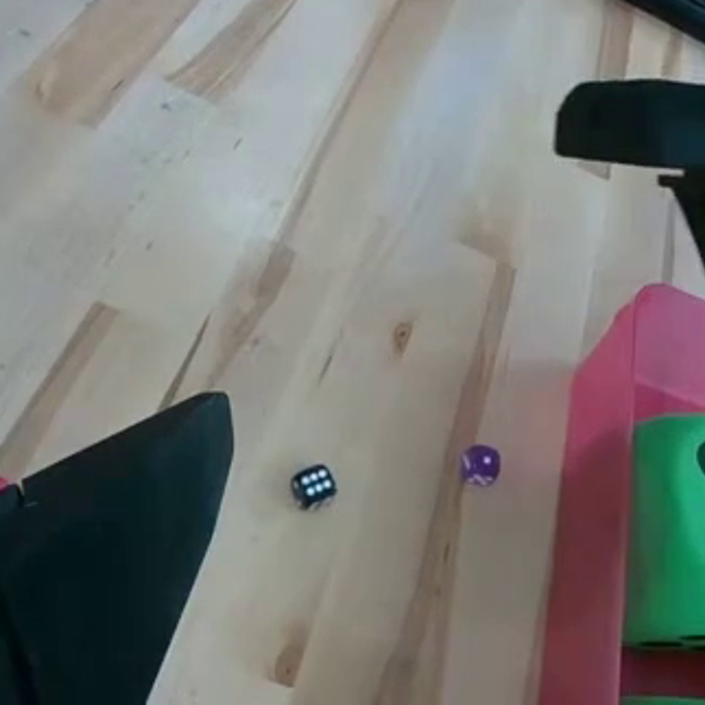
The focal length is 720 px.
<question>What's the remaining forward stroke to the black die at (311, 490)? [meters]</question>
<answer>0.139</answer>
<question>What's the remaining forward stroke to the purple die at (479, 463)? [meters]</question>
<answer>0.171</answer>
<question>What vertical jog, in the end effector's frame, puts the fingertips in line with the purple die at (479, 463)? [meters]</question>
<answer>0.115 down</answer>
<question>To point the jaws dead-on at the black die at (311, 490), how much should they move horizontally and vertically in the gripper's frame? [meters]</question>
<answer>0.060 left, 0.107 down</answer>
